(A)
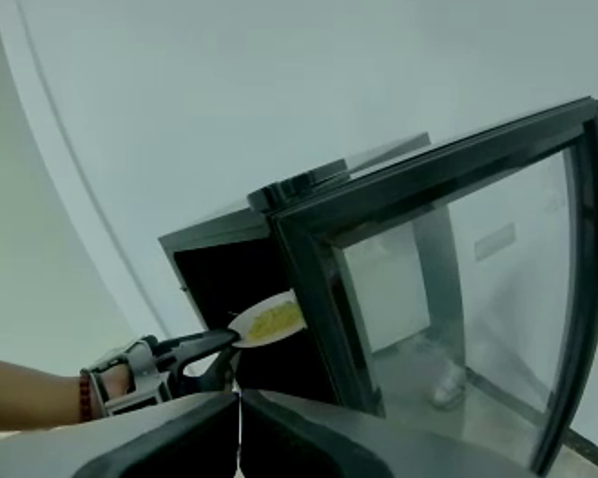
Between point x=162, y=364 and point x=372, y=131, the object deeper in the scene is point x=372, y=131.
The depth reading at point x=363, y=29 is 0.822 meters.
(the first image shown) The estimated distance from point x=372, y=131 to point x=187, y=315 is 0.914 meters.
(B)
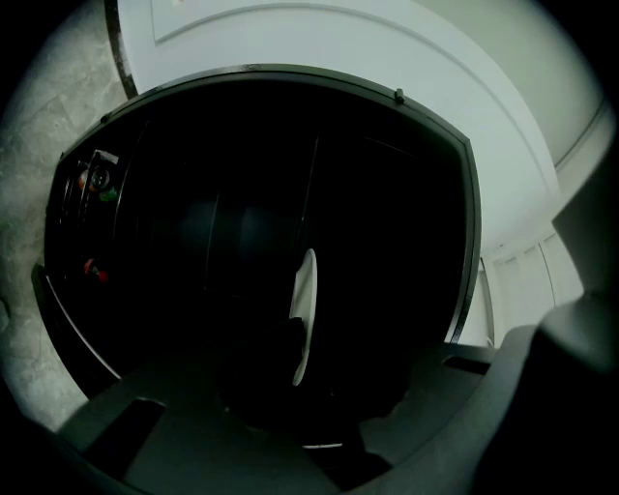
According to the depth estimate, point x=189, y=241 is 0.303 meters from the camera.
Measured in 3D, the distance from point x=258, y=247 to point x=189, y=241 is 0.188 meters.
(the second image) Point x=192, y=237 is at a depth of 0.303 meters.
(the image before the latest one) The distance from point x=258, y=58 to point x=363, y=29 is 0.371 meters.
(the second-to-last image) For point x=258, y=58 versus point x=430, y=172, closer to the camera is point x=430, y=172.
